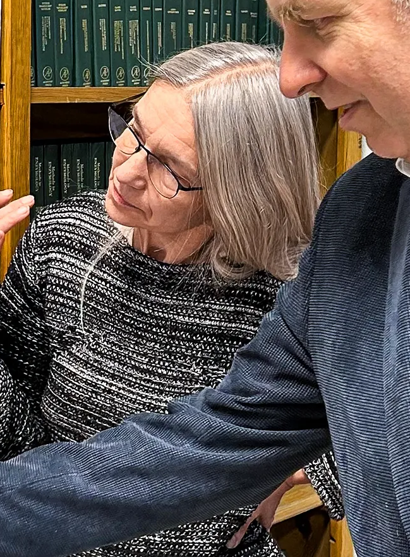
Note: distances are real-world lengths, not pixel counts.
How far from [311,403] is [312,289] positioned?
0.41 feet

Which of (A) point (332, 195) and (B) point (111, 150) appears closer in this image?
(A) point (332, 195)

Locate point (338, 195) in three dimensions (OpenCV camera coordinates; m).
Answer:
(0.13, -0.08, 1.34)

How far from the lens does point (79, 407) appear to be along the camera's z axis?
5.66 ft

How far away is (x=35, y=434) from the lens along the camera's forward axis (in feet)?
5.86

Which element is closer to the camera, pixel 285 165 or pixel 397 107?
pixel 397 107

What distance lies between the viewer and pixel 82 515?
4.44ft

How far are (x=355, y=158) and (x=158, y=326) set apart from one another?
0.94 meters

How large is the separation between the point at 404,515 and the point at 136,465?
341 millimetres

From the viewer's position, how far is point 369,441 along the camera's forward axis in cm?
118

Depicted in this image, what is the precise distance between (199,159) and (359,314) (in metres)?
0.50

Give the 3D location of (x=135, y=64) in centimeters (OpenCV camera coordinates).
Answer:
(-11, -34, 215)

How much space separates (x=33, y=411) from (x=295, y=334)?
0.57 metres

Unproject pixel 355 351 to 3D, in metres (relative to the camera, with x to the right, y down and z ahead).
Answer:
(0.14, 0.07, 1.23)

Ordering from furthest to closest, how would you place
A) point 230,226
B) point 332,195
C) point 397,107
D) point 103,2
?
point 103,2 > point 230,226 > point 332,195 > point 397,107

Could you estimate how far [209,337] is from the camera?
174cm

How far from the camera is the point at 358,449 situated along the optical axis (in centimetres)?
119

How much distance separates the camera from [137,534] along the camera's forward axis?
1.38 m

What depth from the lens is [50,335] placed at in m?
1.78

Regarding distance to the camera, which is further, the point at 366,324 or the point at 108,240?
the point at 108,240

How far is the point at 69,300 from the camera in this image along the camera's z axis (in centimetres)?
176

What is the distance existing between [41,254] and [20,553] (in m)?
0.53

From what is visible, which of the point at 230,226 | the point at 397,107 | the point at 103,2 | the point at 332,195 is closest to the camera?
the point at 397,107
